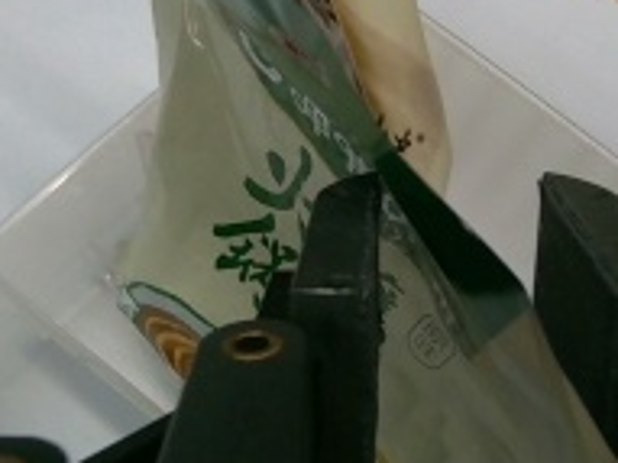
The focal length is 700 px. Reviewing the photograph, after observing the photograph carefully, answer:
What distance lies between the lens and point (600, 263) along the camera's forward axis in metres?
0.078

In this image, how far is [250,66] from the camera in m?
0.109

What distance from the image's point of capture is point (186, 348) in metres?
0.184

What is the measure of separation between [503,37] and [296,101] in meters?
0.219

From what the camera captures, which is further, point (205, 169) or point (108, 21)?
point (108, 21)

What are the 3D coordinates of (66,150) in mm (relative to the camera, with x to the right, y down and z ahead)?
(-84, -29, 257)

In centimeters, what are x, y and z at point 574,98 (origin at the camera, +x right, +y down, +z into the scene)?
(11.3, -5.6, 28.4)

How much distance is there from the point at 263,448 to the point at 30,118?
0.752 feet

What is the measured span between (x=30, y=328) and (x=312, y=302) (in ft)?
0.602

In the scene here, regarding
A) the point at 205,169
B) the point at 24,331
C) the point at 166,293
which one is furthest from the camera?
the point at 24,331

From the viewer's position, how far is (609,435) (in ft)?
0.251

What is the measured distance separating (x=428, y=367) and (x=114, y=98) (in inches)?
7.00

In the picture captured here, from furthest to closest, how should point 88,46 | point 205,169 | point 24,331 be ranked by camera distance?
1. point 88,46
2. point 24,331
3. point 205,169

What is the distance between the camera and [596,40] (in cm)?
29.6

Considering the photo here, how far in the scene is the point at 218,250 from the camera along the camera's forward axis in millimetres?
164

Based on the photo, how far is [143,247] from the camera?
0.589ft

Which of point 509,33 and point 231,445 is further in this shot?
point 509,33

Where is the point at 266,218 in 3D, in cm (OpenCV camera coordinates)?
(-0.8, -0.3, 14.8)

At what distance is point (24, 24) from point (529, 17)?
0.672 feet

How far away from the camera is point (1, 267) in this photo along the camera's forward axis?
0.207 meters

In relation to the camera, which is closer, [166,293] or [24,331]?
[166,293]

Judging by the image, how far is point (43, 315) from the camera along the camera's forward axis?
0.232 m

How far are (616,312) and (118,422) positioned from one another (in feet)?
0.614
